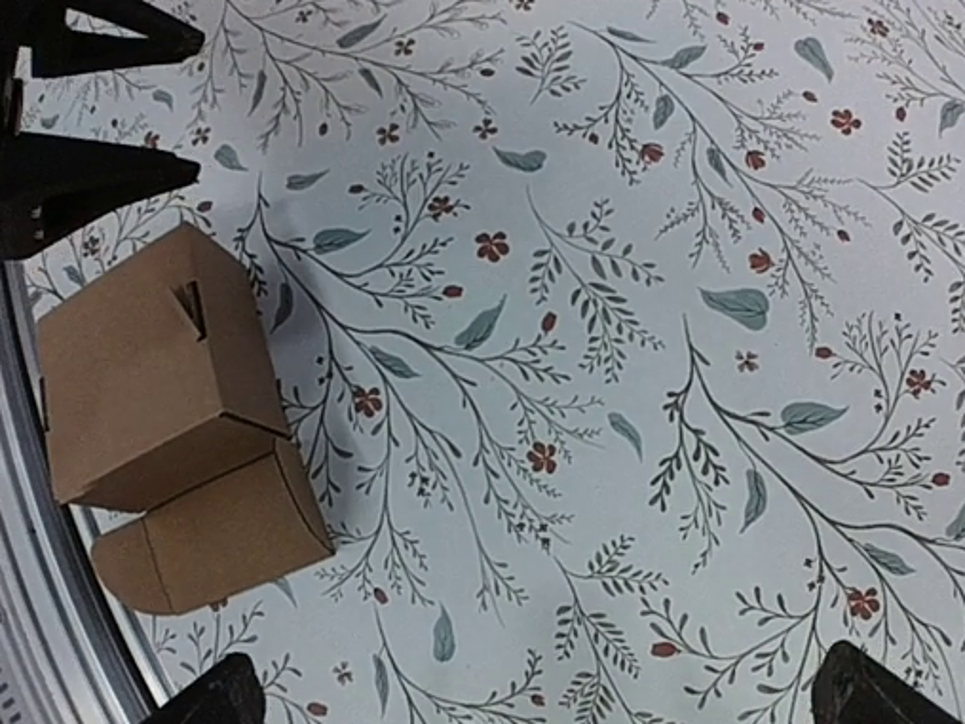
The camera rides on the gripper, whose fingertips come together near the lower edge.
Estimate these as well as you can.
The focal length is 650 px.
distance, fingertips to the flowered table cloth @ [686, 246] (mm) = 244
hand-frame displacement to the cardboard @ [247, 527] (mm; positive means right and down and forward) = -142, 112, 173
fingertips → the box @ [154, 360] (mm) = 238
